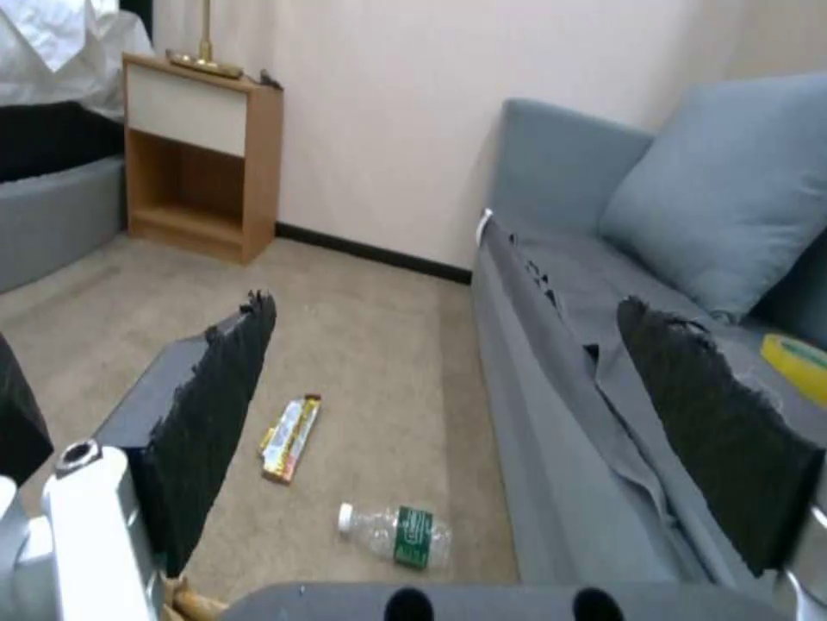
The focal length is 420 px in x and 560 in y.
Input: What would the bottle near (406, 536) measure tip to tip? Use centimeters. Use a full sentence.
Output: The length of the bottle near (406, 536) is about 18.9cm.
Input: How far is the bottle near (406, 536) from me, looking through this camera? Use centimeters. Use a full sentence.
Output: The picture puts the bottle near (406, 536) at a depth of 64.4cm.
